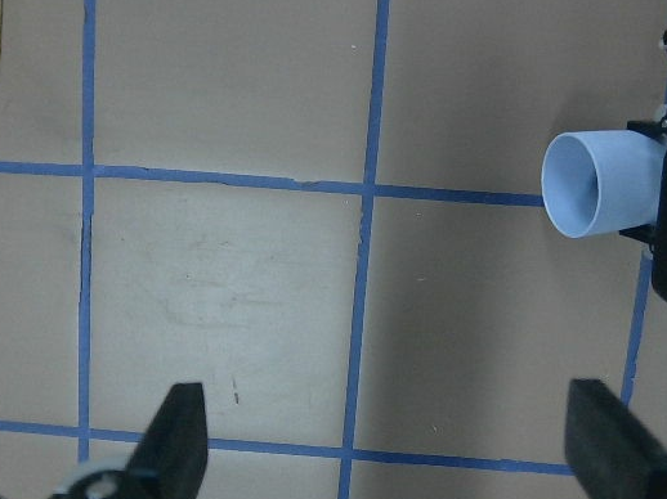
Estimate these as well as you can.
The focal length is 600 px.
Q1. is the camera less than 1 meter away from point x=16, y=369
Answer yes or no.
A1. yes

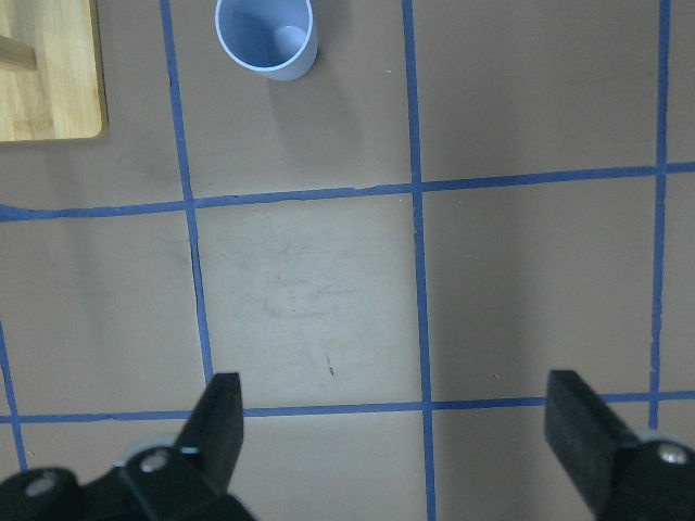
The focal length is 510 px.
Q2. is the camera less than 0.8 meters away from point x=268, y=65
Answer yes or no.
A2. yes

